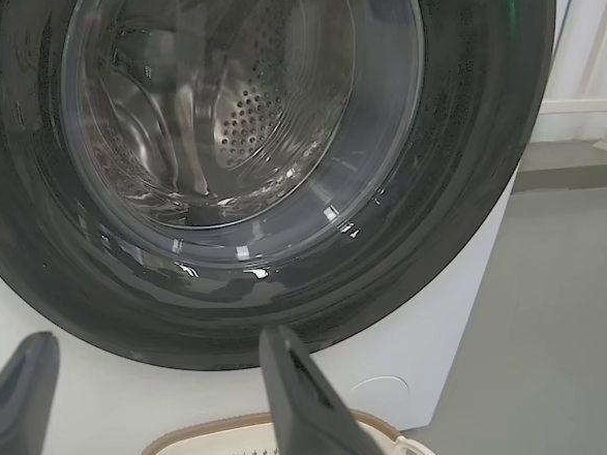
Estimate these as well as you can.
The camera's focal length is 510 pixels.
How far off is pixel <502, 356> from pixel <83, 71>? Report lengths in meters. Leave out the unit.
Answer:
0.789
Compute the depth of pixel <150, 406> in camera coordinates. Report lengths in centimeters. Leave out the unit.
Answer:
49.6
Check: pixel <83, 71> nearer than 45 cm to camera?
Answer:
yes
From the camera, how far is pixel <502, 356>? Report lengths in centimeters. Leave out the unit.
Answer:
89.9
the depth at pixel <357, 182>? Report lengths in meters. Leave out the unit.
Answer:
0.495
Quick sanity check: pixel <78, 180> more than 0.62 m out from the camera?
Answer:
no
